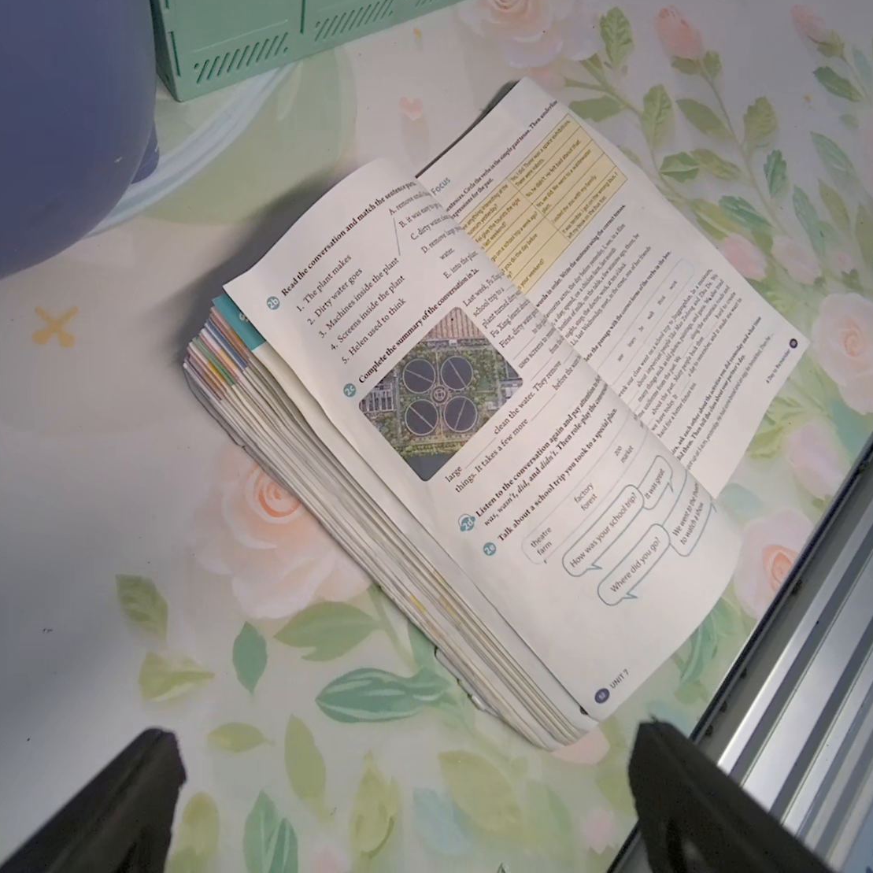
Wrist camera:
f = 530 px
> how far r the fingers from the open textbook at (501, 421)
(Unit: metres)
0.162 m
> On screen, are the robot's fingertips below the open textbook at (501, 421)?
yes
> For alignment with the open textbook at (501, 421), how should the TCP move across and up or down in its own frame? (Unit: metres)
0.041 m right, then 0.025 m down
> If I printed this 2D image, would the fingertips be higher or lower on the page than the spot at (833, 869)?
higher
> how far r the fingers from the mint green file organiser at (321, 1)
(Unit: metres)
0.328 m
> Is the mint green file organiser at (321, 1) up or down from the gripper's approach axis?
up
